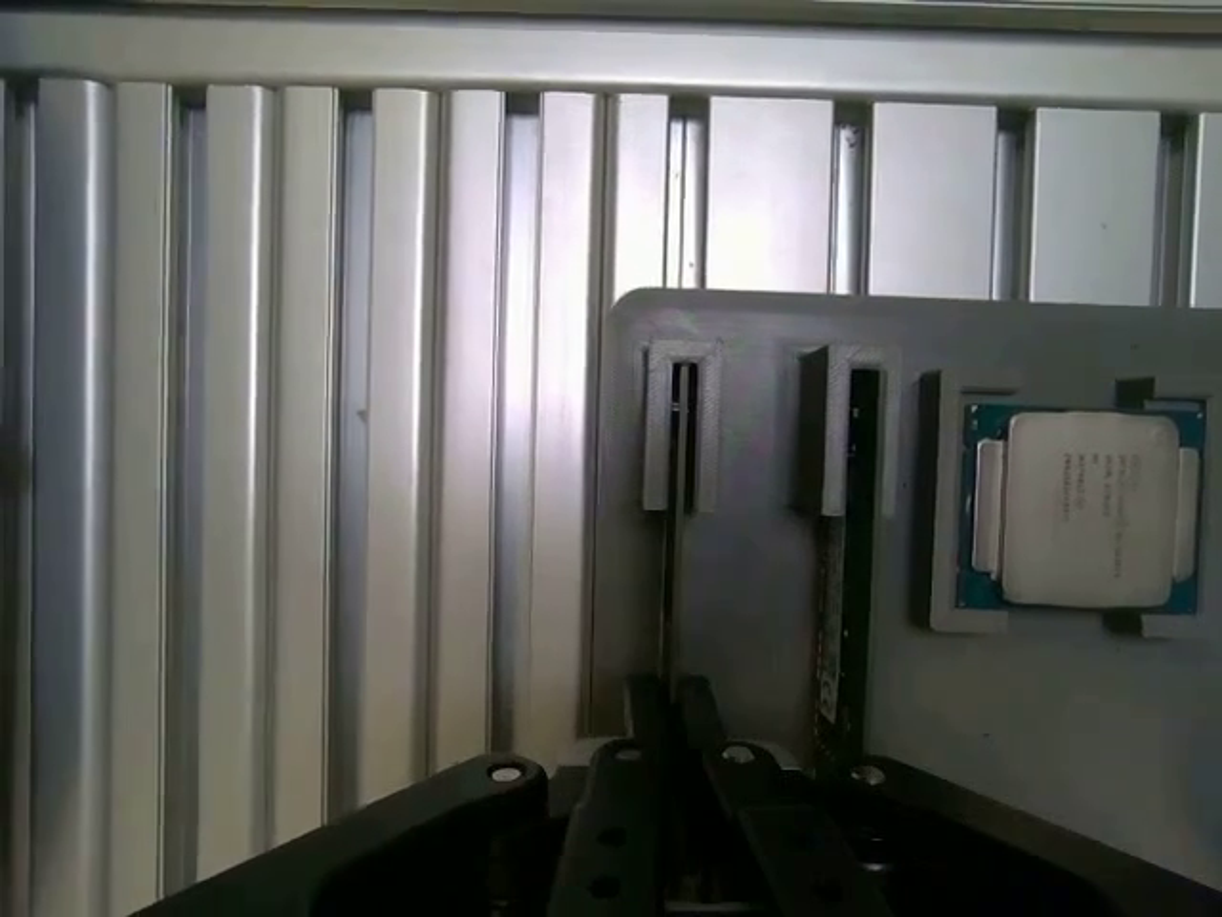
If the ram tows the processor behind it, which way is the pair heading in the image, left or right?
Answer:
Left
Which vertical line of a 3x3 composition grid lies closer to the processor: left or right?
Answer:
Right
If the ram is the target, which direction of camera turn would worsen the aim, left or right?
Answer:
Left
